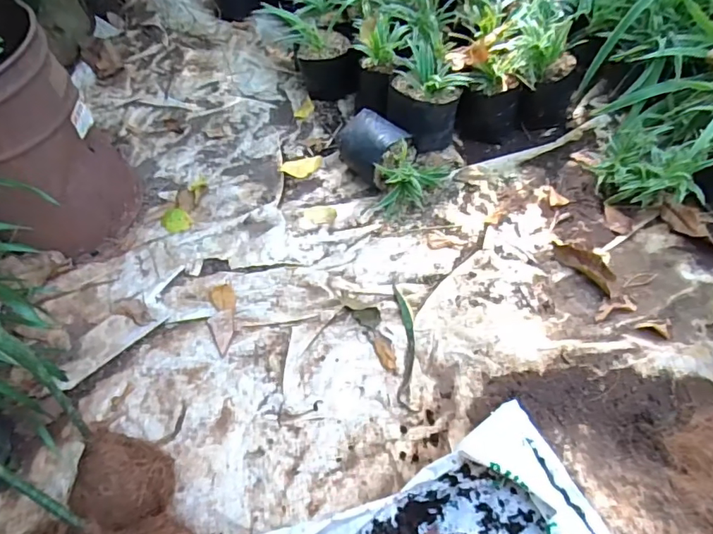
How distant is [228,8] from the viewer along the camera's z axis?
1377 mm

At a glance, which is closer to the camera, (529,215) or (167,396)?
(167,396)

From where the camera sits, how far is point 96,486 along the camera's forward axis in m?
0.61

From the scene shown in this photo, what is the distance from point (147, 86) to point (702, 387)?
1.33 m

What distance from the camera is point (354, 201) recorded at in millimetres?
1016

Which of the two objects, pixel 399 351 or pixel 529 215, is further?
pixel 529 215

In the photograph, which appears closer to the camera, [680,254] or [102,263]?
[680,254]

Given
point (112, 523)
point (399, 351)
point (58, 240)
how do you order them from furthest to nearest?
point (58, 240) → point (399, 351) → point (112, 523)

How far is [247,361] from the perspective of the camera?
0.81 meters

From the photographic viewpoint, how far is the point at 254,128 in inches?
46.15

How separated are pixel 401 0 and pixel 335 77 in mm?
214

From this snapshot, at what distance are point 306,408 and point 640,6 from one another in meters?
0.95

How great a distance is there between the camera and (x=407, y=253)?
3.051 ft

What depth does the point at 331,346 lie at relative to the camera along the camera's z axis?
819mm

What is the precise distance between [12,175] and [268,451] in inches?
22.35

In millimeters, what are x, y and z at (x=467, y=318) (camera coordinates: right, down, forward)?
(176, 82, 827)

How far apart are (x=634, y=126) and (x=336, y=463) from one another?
77.7 centimetres

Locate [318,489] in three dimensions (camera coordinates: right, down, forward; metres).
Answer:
(-0.051, 0.299, 0.703)

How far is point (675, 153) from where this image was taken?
0.85m

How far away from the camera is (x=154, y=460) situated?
25.57 inches

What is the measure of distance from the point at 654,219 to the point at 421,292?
441 mm

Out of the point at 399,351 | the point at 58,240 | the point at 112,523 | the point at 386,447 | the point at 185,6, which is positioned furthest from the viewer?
the point at 185,6

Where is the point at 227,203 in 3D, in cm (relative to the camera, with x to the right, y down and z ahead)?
(-25.0, -12.3, 102.3)
